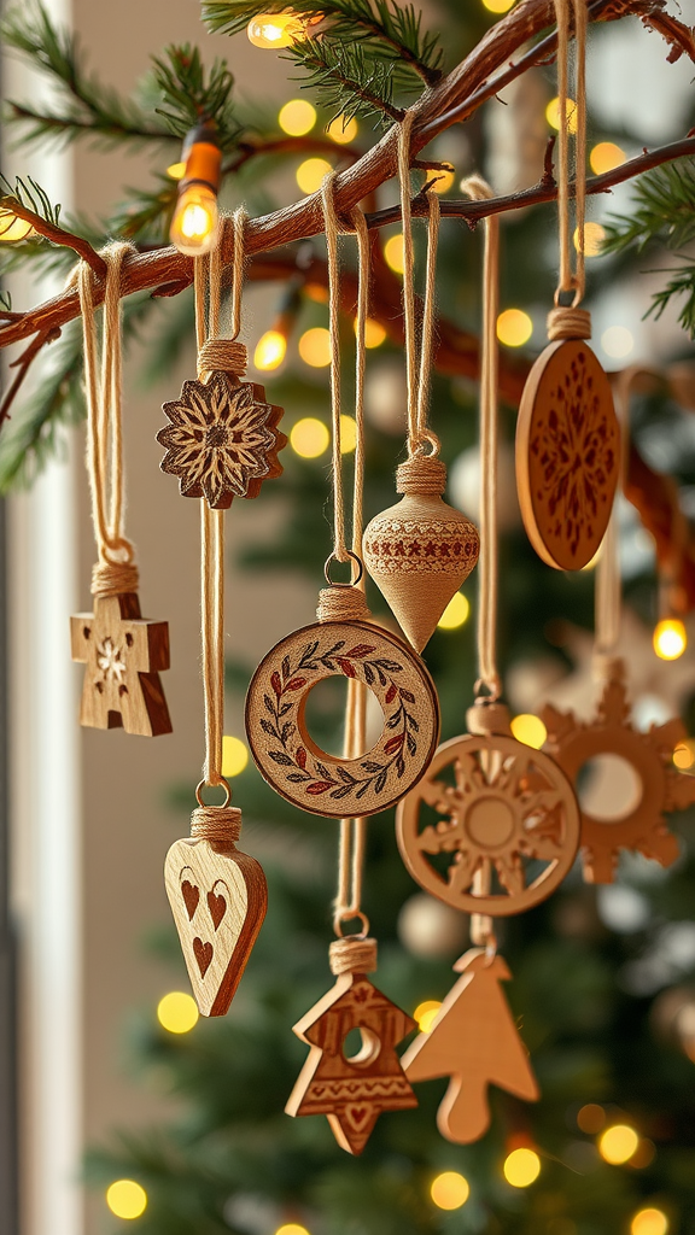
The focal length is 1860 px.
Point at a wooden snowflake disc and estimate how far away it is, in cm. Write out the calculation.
Location: (567, 454)
Endpoints: (565, 569), (567, 340)
Apparent size = √((567 − 565)² + (569 − 340)²) = 229 px
Physical size ≈ 9.0 cm
Depth = focal length × physical size ÷ apparent size = 1860 × 9.0 ÷ 229 = 73.1 cm
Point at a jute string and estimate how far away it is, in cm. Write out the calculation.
Location: (488, 450)
Endpoints: (477, 175), (491, 698)
Apparent size = √((491 − 477)² + (698 − 175)²) = 523 px
Physical size ≈ 24.1 cm
Depth = focal length × physical size ÷ apparent size = 1860 × 24.1 ÷ 523 = 85.7 cm
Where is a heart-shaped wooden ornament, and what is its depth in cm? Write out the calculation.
Location: (214, 915)
Endpoints: (209, 841), (220, 1016)
Apparent size = √((220 − 209)² + (1016 − 841)²) = 175 px
Physical size ≈ 6.8 cm
Depth = focal length × physical size ÷ apparent size = 1860 × 6.8 ÷ 175 = 72.3 cm
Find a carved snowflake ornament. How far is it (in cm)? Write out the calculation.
Location: (221, 440)
Endpoints: (217, 509), (227, 373)
Apparent size = √((227 − 217)² + (509 − 373)²) = 136 px
Physical size ≈ 5.2 cm
Depth = focal length × physical size ÷ apparent size = 1860 × 5.2 ÷ 136 = 71.1 cm
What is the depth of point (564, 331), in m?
0.731
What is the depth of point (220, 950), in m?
0.727
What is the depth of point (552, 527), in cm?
72.0
